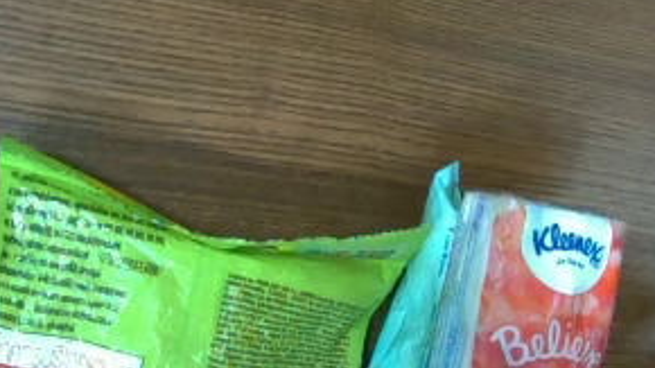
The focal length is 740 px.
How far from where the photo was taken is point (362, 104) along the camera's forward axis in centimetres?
27.8

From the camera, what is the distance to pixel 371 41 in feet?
0.917

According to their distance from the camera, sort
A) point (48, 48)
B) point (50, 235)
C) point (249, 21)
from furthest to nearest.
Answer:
point (249, 21), point (48, 48), point (50, 235)

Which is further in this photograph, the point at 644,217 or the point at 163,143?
the point at 644,217

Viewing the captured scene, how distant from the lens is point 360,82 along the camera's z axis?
27.8cm

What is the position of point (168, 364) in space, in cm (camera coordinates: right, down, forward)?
(-5.0, 5.7, 22.6)

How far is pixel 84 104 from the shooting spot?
248 millimetres

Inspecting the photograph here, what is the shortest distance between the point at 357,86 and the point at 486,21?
0.198ft

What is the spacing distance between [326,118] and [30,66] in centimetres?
10.4

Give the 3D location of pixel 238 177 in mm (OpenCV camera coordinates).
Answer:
(-32, -2, 263)

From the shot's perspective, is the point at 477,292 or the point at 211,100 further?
the point at 211,100

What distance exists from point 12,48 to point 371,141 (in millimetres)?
129

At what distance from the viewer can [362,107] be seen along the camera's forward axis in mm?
278

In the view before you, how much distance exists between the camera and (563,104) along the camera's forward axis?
0.997 ft

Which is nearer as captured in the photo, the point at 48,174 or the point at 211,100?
the point at 48,174

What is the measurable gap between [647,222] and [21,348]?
0.252 meters

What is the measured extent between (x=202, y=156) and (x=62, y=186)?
54 millimetres

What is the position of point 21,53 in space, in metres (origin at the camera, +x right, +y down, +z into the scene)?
(-0.101, -0.043, 0.242)

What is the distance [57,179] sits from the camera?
0.222 meters

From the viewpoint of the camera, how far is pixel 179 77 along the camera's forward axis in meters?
0.258

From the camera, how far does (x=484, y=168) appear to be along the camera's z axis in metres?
0.293

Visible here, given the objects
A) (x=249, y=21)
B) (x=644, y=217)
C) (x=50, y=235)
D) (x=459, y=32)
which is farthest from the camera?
(x=644, y=217)

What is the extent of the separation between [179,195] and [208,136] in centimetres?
2.3
